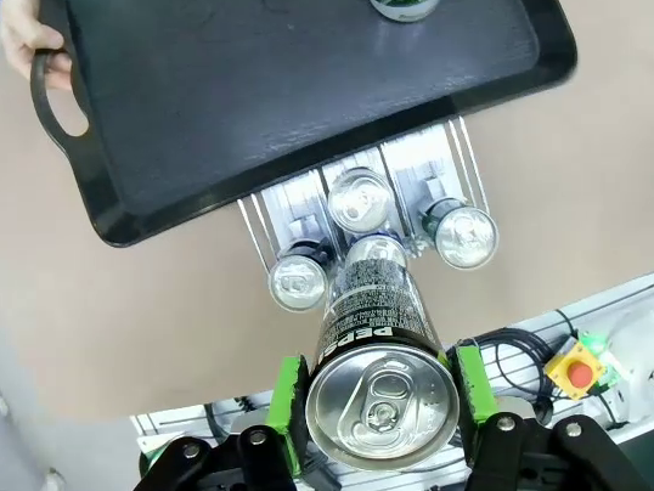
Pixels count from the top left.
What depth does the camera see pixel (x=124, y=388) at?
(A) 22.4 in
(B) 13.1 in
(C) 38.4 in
A
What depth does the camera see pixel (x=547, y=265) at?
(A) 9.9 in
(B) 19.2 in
B
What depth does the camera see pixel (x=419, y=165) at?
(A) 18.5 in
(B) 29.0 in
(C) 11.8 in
A
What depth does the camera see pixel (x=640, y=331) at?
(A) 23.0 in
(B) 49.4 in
A
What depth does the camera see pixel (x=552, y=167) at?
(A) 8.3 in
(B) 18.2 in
B
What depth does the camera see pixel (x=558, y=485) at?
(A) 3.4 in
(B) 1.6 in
A
